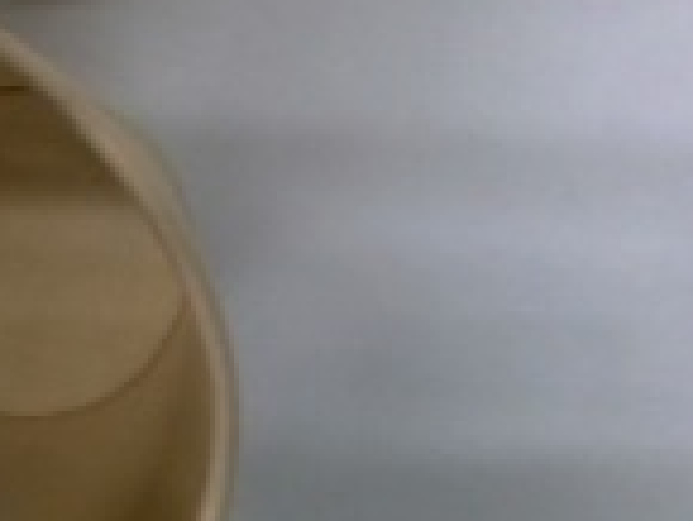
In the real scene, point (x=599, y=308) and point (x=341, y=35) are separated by 60 mm, point to point.
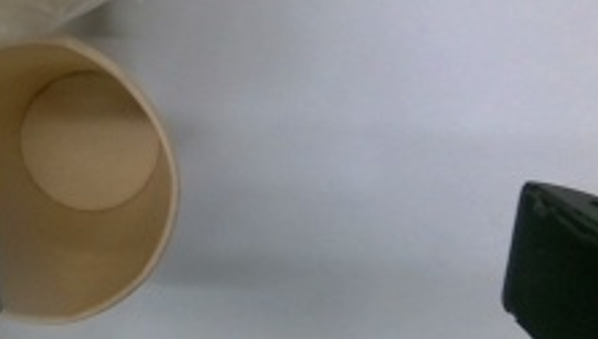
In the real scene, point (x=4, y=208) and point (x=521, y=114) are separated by 192 mm, point to point.
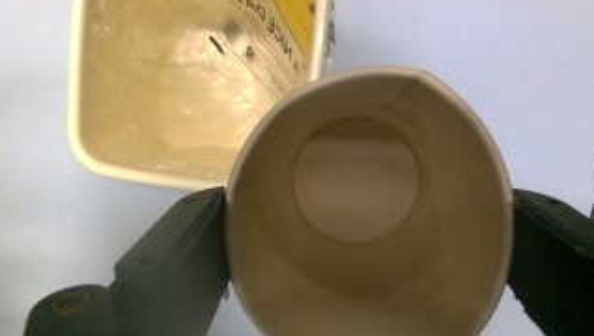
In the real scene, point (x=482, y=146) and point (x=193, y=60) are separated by 359 mm, point to point.
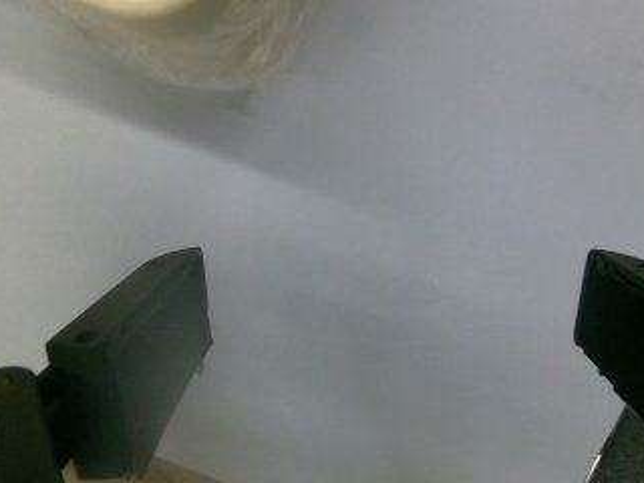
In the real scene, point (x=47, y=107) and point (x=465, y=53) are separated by 259 mm, point to point.
